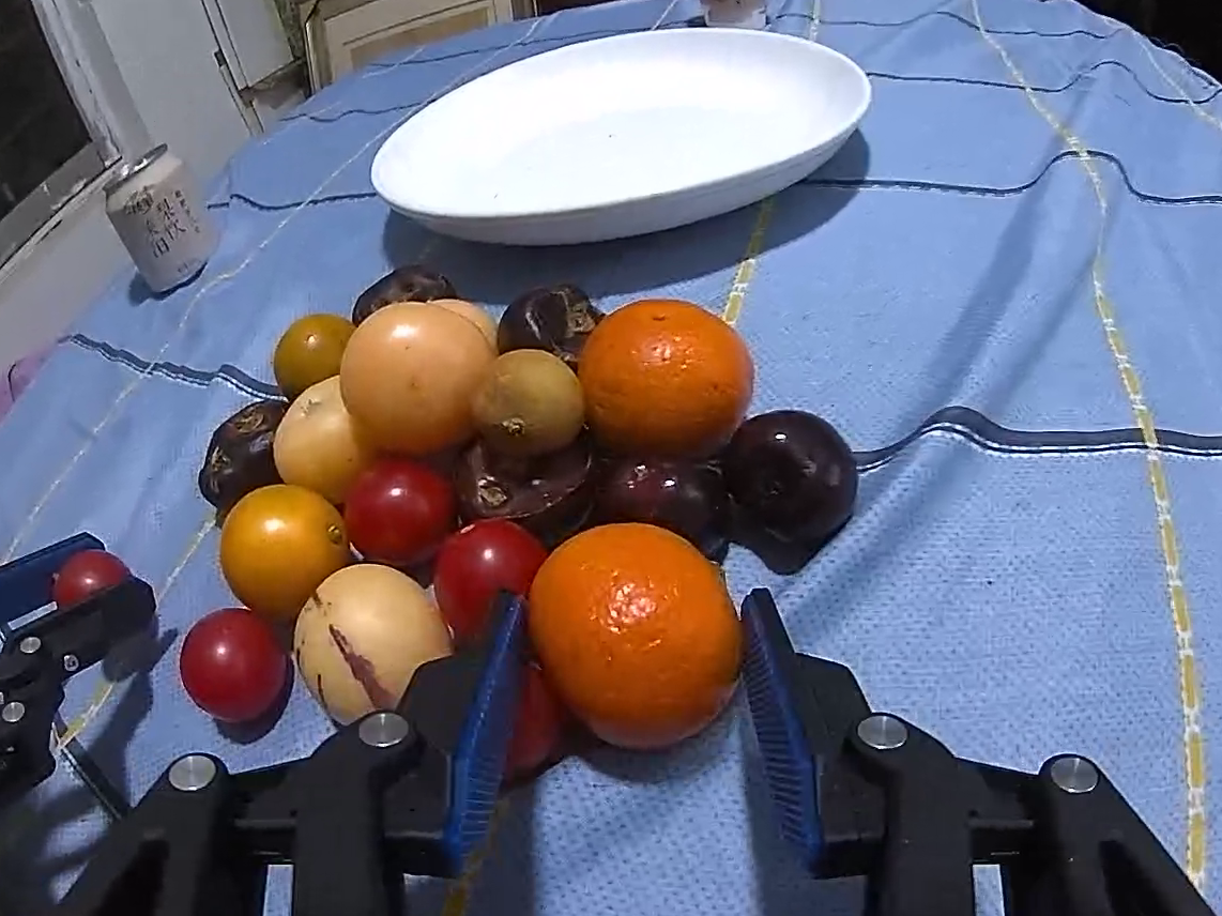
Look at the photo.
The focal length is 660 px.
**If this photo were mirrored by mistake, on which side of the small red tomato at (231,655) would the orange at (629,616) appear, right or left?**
left

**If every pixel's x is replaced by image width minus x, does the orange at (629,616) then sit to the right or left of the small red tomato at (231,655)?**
left

